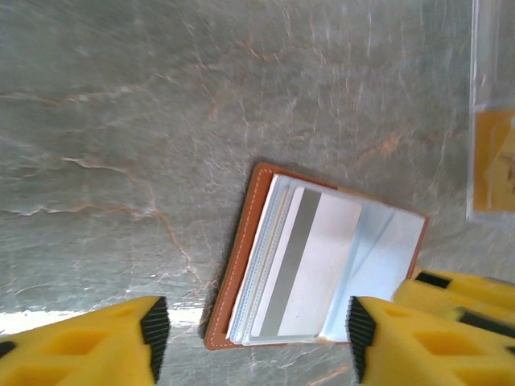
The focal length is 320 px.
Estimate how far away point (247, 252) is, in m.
0.166
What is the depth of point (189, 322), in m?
0.167
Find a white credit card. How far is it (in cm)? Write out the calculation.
Pixel: (319, 229)
Opposite edges: (286, 335), (330, 193)
Size in pixels = √((330 - 286)² + (335 - 193)²) = 149 px
True size ≈ 8.8 cm
Depth = focal length · true size / size in pixels = 320 · 8.8 / 149 = 18.9 cm
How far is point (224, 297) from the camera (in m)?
0.166
